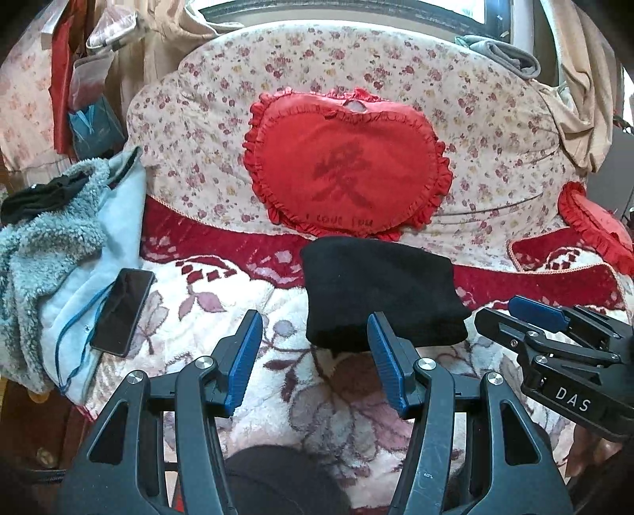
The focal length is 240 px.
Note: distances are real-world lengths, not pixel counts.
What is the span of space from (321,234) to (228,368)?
43.4cm

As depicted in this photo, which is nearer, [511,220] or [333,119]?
[333,119]

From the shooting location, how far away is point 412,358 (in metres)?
0.083

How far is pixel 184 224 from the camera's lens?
1.479 ft

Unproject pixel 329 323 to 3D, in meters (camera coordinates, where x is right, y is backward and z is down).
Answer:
(0.015, -0.229, 0.062)

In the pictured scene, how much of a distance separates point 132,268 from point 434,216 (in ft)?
2.102

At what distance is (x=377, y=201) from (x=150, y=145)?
0.685 m

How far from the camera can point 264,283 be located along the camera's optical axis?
32.7 centimetres

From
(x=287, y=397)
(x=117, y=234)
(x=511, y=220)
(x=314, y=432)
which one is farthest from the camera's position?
(x=511, y=220)

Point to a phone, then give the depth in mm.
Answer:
(123, 311), 279 mm

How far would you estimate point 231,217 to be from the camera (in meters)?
0.549

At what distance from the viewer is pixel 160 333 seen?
0.267 metres

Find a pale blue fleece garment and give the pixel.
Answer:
(59, 246)

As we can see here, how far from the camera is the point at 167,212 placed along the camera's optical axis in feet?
1.465

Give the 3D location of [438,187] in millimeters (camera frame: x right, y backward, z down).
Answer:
(267, -458, -154)

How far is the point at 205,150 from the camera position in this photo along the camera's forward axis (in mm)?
536

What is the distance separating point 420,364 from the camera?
76 mm

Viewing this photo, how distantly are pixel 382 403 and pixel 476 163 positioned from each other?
607 mm

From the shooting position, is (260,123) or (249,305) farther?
(260,123)
